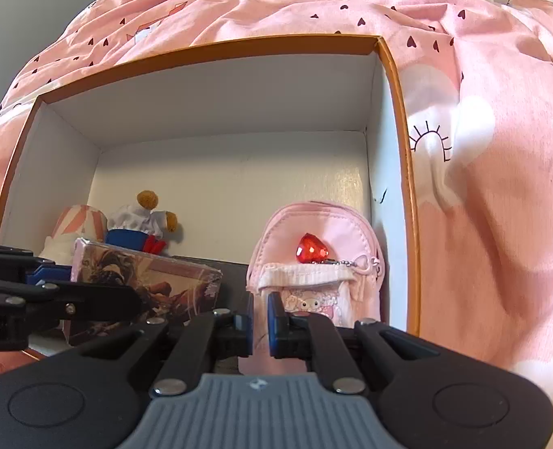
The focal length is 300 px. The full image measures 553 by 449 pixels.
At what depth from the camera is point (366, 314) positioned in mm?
162

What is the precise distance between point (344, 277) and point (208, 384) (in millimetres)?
123

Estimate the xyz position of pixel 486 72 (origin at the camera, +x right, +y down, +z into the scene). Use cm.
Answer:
(18.7, -13.3, 19.7)

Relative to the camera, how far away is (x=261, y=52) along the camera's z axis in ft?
0.594

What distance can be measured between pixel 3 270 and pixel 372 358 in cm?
18.6

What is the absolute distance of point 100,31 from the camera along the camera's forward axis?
1.289 feet

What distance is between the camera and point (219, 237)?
250 millimetres

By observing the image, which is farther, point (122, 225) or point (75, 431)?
point (122, 225)

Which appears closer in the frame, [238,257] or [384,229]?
[384,229]

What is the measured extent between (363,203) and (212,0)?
36.9 cm

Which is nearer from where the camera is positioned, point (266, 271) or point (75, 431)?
point (75, 431)

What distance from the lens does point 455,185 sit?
22.4 cm

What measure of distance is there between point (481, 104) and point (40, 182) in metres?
0.394

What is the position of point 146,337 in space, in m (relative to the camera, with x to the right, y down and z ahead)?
(-0.036, 0.032, 0.076)

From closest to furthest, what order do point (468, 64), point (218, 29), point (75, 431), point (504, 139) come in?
point (75, 431)
point (504, 139)
point (468, 64)
point (218, 29)

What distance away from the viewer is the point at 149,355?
70 millimetres

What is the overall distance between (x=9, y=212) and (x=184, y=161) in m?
0.174

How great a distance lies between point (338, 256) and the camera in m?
0.186

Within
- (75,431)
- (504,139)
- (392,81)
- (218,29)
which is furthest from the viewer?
(218,29)

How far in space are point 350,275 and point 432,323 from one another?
85mm

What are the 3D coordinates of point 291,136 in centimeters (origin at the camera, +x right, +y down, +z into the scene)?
(1.4, -8.1, 27.1)

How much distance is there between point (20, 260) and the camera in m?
0.127

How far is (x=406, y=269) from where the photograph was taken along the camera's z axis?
5.35 inches
